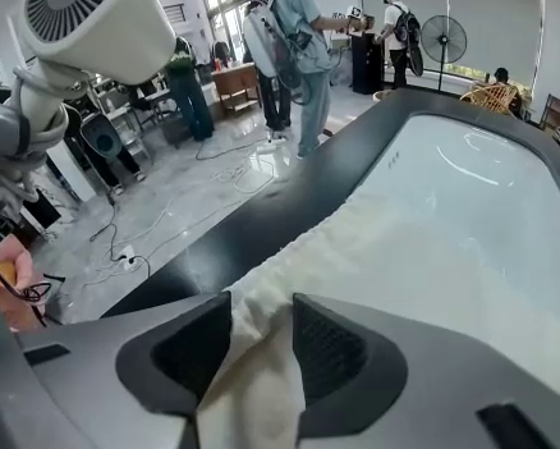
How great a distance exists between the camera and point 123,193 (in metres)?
1.777

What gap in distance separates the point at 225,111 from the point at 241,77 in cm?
66.2

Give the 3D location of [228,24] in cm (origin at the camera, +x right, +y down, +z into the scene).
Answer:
(-102.9, -421.0, 274.2)

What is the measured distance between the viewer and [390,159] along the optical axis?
25.6cm

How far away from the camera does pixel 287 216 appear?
0.183 meters

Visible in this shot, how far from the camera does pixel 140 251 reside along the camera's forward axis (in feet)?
4.094

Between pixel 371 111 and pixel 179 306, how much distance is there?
43.4 centimetres

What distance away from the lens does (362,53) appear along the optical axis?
96.15 inches

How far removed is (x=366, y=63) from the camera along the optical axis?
2547mm

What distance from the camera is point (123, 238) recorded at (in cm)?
134.7

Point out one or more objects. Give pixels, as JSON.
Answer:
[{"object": "cloth bag", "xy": [405, 256]}]

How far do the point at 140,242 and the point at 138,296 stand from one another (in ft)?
4.984

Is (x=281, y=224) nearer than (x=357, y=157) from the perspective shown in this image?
Yes

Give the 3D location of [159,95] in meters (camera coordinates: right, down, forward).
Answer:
(-1.599, -1.695, 1.932)

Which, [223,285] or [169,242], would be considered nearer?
[223,285]

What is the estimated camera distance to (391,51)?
6.724 feet

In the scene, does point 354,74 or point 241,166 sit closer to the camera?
point 241,166

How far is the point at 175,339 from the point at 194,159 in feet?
7.634
